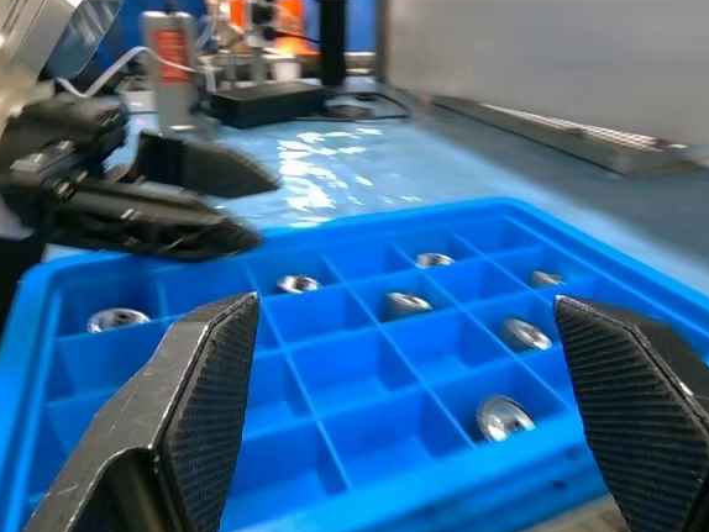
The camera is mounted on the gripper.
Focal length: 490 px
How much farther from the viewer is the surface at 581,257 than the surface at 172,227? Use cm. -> 12.3
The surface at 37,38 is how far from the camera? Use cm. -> 19.4
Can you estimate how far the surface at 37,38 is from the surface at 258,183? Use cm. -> 11.2
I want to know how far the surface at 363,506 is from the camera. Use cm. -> 14.9
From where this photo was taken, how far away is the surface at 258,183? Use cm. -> 25.6
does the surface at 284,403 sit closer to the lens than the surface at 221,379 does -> no
